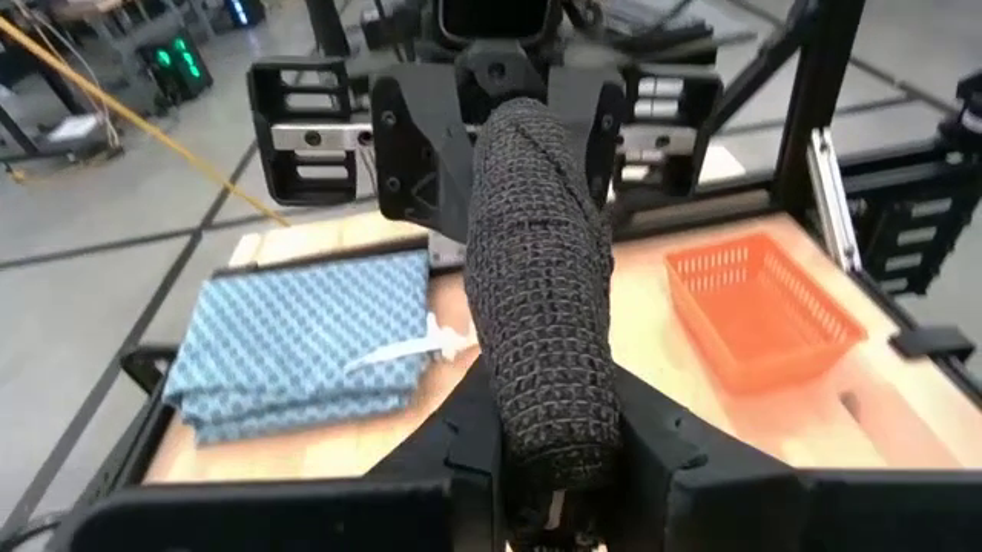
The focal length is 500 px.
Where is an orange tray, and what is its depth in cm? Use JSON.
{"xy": [772, 330], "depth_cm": 48.6}
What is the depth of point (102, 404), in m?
1.75
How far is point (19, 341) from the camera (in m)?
2.10
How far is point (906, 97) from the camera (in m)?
2.58
